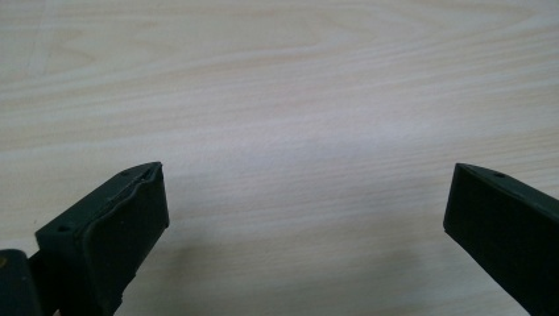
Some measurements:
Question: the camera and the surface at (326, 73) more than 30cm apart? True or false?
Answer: False.

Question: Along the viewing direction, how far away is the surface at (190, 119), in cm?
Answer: Approximately 13.0cm.

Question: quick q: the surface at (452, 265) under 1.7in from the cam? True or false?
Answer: False.

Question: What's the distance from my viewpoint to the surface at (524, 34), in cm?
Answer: I'd say 15.5cm.

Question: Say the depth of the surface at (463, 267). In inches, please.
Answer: That's 4.2in.

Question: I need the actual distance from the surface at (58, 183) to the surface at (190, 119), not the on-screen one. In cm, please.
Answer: Approximately 6.0cm.

